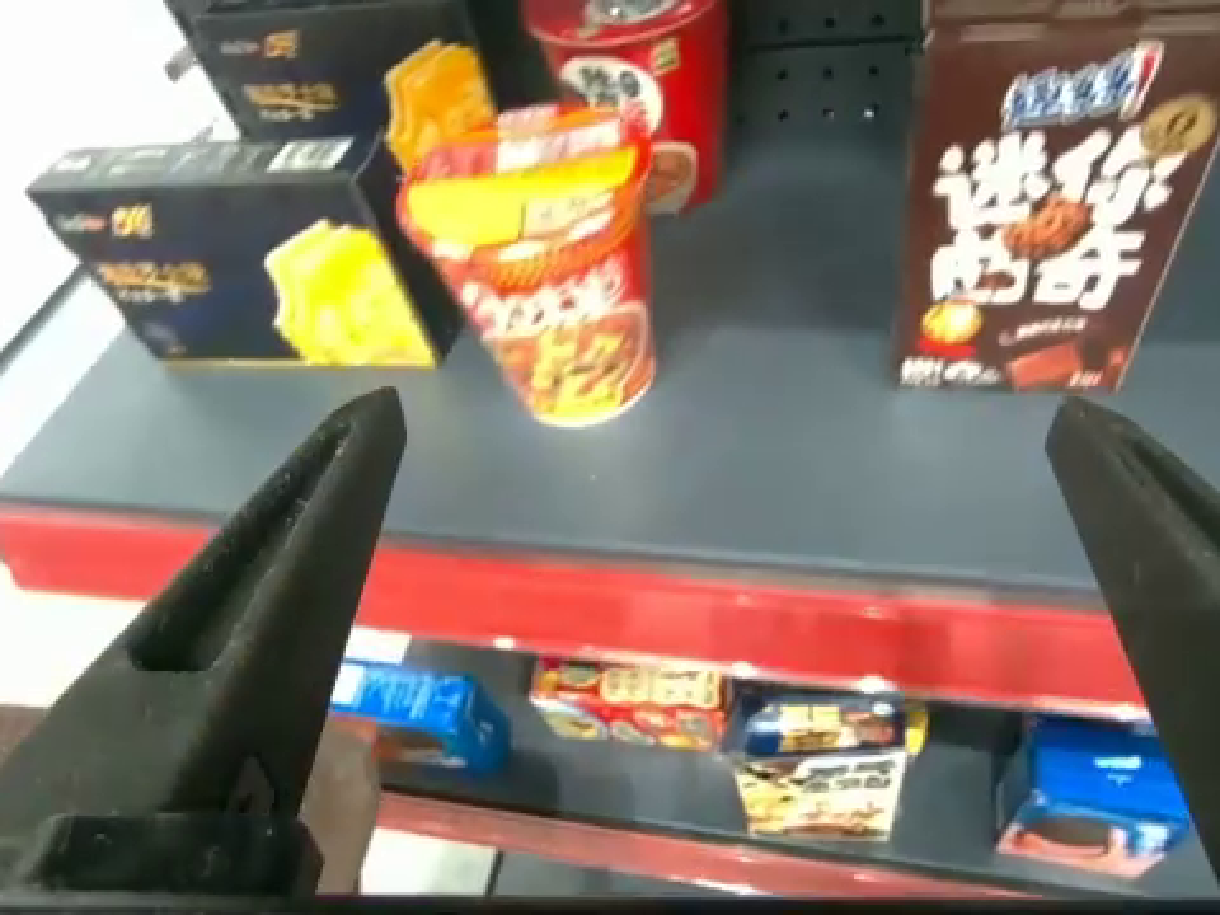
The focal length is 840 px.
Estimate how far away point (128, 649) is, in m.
0.079
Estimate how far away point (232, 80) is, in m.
0.478
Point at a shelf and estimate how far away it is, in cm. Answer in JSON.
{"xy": [814, 484], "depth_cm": 32.9}
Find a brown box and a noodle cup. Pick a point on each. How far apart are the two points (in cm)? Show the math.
Brown box: at (1068, 189), depth ≈ 26.9 cm
Noodle cup: at (560, 268), depth ≈ 28.7 cm
Difference in the image plane ≈ 16.8 cm
Depth difference = 28.7 - 26.9 = 1.8 cm
Distance = sqrt(difference in the image plane^2 + depth difference^2) = sqrt(16.8^2 + 1.8^2) = 16.9 cm
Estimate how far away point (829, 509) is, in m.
0.322
